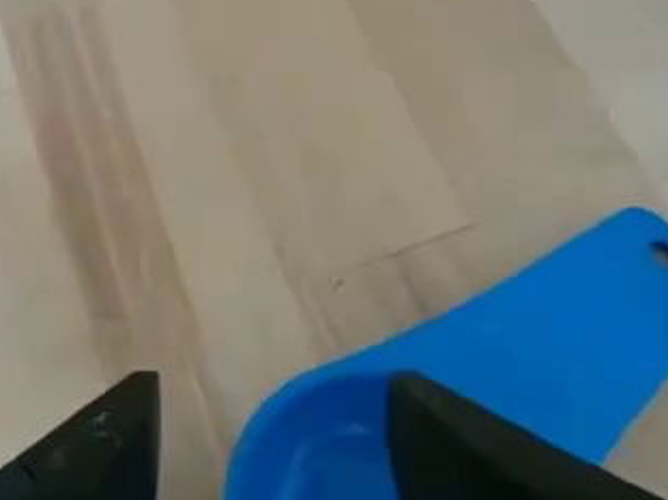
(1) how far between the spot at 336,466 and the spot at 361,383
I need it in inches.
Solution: approx 0.7 inches
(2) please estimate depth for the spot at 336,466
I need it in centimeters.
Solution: 13.5 centimeters from the camera.
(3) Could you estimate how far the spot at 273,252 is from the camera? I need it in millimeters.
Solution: Close to 167 millimeters.
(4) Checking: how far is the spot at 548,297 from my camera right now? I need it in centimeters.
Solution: Somewhere near 15.3 centimeters.
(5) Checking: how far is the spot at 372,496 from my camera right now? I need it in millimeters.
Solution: The depth is 133 millimeters.
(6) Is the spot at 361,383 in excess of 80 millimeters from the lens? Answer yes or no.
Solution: yes
